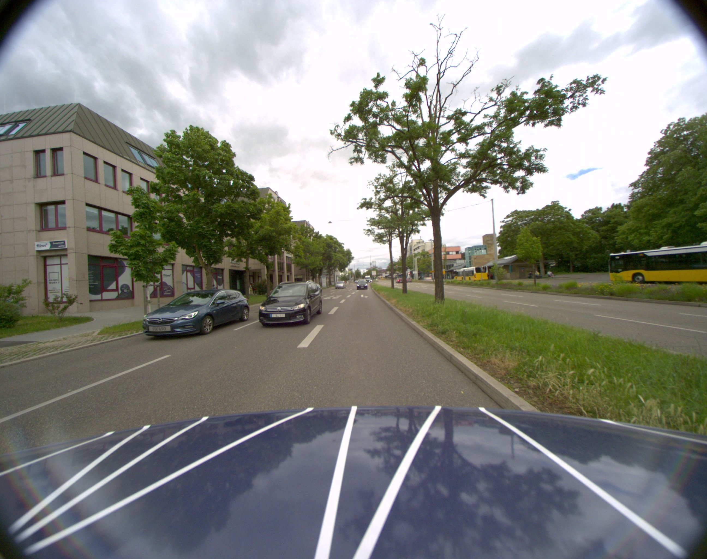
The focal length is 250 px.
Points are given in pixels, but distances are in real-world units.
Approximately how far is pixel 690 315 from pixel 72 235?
30.4m

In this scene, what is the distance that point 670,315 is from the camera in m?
9.27

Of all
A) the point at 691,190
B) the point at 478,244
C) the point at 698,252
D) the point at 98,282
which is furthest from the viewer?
the point at 478,244

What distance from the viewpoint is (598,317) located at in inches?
367

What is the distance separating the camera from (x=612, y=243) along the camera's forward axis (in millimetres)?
51091

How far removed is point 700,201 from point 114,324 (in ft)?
130

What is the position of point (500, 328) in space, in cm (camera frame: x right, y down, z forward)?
(354, 112, 606)

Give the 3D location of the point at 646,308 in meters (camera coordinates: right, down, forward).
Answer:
(13.28, 1.18, 11.31)

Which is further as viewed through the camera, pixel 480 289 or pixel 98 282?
pixel 480 289

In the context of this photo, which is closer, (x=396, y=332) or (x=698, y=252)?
(x=396, y=332)

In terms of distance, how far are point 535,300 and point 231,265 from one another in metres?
31.2

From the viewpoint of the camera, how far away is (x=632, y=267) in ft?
74.0

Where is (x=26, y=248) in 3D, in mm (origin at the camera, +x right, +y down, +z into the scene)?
(-20317, -2082, 15359)

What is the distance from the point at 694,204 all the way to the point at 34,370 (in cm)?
4020

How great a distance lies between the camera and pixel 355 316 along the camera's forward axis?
11.7 meters

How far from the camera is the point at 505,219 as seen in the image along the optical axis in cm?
4496

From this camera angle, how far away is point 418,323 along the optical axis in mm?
8366

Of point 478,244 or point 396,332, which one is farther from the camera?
point 478,244

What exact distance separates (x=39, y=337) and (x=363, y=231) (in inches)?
731

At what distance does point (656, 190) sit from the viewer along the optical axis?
24.2 meters

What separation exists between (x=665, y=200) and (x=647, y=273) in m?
8.49

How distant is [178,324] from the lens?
7.35m

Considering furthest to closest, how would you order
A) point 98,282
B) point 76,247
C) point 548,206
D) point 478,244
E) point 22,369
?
point 478,244, point 548,206, point 98,282, point 76,247, point 22,369
